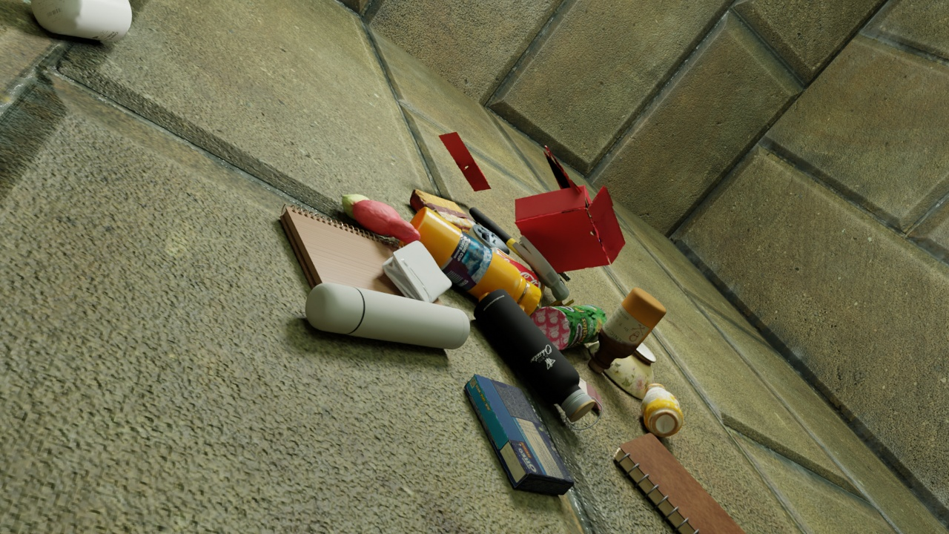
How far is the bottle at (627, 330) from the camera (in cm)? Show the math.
Edges: (652, 296), (593, 370)
True size parallel to the image plane ≈ 16.1 cm
Apparent size = sqrt((652 - 593)^2 + (370 - 296)^2) = 95 px
Focal length ≈ 680 px
Depth = focal length * true size / apparent size = 680 * 16.1 / 95 = 115.2 cm
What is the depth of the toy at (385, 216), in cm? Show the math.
Edges: (341, 201), (420, 235)
True size parallel to the image plane ≈ 12.2 cm
Apparent size = sqrt((420 - 341)^2 + (235 - 201)^2) = 86 px
Depth = focal length * true size / apparent size = 680 * 12.2 / 86 = 96.5 cm
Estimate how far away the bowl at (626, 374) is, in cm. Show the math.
Edges: (588, 347), (644, 395)
True size parallel to the image plane ≈ 13.6 cm
Apparent size = sqrt((644 - 588)^2 + (395 - 347)^2) = 74 px
Depth = focal length * true size / apparent size = 680 * 13.6 / 74 = 125.0 cm
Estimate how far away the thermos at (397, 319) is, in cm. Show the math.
Edges: (305, 303), (470, 332)
True size parallel to the image plane ≈ 19.0 cm
Apparent size = sqrt((470 - 305)^2 + (332 - 303)^2) = 168 px
Depth = focal length * true size / apparent size = 680 * 19.0 / 168 = 76.9 cm
